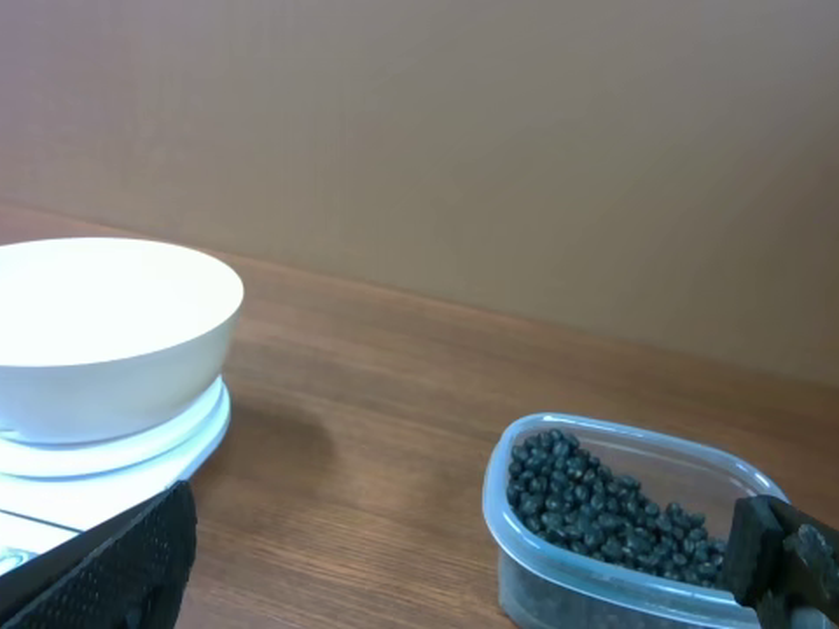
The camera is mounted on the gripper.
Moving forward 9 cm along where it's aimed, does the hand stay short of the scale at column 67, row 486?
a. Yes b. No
a
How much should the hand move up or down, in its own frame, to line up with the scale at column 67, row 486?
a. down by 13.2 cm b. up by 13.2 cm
a
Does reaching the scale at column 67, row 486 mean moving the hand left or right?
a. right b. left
b
